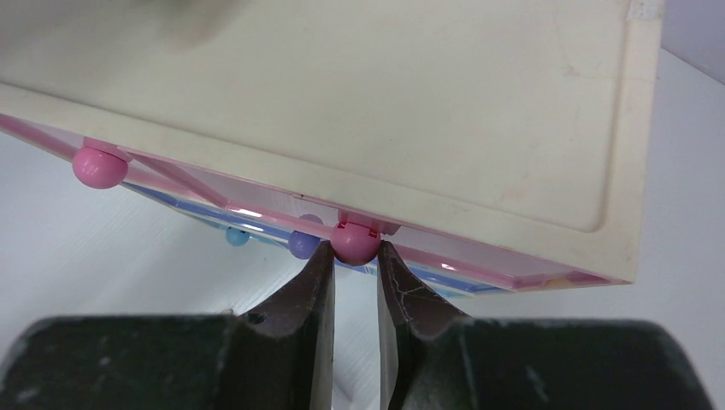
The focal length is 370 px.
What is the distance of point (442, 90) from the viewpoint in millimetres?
105

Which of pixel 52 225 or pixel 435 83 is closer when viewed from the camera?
pixel 435 83

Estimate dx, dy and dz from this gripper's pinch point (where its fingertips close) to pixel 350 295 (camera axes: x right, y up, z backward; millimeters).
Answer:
(-7, -62, -178)

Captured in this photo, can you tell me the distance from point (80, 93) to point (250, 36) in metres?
0.052

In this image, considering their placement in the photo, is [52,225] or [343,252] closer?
[343,252]

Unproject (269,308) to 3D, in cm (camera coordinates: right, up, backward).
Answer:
(-2.0, -2.2, -8.0)

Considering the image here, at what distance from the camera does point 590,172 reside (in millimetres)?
96

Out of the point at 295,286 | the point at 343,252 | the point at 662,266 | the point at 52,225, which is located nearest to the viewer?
the point at 295,286

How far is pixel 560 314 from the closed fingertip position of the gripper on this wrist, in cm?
24.9

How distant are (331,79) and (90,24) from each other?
7.7cm

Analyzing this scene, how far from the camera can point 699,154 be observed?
343 millimetres

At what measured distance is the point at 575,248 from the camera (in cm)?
9.1

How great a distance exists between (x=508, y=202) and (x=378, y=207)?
3.4 centimetres

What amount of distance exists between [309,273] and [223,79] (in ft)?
0.200

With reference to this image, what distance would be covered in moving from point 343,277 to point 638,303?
253 millimetres

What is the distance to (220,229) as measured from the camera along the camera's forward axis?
1.145 ft

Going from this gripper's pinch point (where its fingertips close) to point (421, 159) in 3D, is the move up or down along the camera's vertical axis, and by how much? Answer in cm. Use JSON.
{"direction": "up", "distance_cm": 2.9}

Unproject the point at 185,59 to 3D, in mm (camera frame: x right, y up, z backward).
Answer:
(-51, 43, -108)

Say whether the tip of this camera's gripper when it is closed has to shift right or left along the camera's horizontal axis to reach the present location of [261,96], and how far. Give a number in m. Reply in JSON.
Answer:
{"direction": "left", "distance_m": 0.027}

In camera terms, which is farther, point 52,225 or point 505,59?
point 52,225

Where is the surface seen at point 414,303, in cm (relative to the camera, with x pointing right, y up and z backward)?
(1.2, -2.2, -8.4)

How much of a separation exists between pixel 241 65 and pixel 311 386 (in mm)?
89

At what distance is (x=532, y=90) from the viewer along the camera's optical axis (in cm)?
10.4

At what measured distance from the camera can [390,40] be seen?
0.109 meters

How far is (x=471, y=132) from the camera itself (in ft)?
0.332

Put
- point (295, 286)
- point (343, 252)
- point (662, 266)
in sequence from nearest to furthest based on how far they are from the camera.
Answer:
1. point (295, 286)
2. point (343, 252)
3. point (662, 266)

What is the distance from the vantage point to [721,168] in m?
0.338
